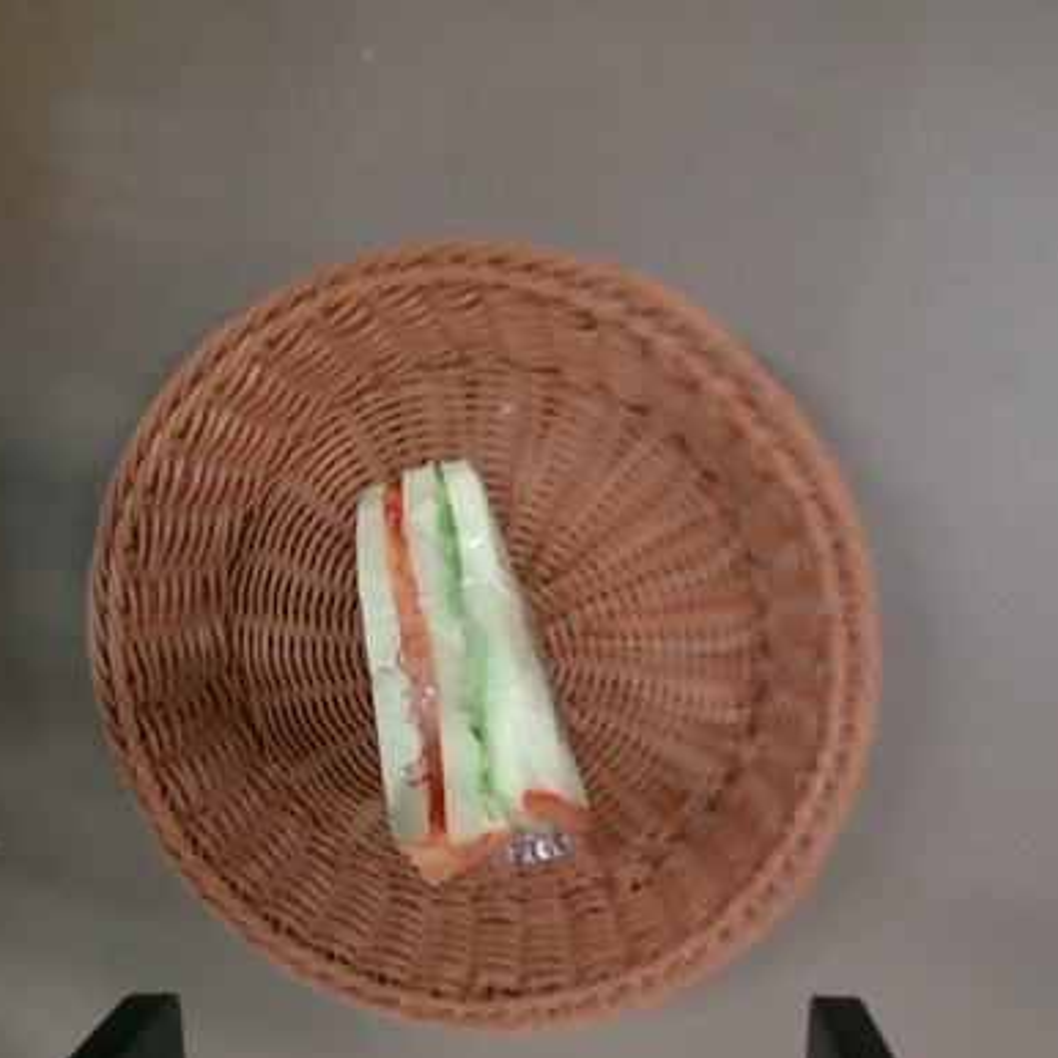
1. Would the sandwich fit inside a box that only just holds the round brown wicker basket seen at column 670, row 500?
Yes
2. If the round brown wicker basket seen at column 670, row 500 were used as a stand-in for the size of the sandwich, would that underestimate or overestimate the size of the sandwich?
Overestimate
